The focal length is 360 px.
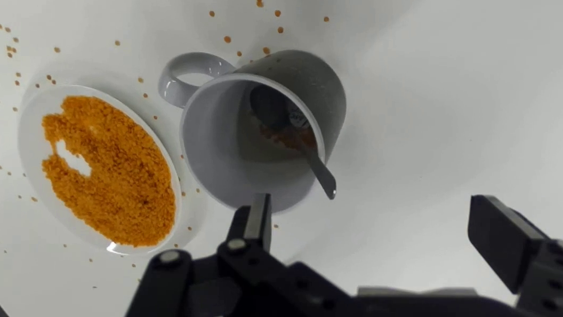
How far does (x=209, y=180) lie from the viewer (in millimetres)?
235

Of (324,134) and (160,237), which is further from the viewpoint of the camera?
(160,237)

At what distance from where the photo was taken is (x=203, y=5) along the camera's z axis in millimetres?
287

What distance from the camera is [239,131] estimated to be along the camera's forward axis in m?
0.280

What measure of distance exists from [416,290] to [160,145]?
0.887 feet

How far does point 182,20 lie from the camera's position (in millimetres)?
298

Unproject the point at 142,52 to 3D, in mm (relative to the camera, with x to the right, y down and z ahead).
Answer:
(-119, -92, 321)

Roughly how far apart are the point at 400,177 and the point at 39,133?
0.358m

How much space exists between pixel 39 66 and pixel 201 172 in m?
0.244

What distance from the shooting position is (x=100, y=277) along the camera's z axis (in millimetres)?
470

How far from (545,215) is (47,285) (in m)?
0.590

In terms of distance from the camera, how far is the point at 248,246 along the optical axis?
0.111m

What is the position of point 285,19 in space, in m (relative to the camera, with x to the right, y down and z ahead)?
(0.003, -0.103, 0.273)

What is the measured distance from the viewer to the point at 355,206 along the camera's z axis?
1.042 ft

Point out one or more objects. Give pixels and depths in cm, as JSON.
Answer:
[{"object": "spoon", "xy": [322, 176], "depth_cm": 19.2}, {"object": "bowl", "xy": [33, 141], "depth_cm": 39.0}]

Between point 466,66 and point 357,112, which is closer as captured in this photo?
point 466,66

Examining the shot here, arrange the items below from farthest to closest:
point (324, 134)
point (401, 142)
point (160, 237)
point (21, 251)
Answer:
point (21, 251), point (160, 237), point (401, 142), point (324, 134)

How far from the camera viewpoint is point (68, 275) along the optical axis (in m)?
0.489
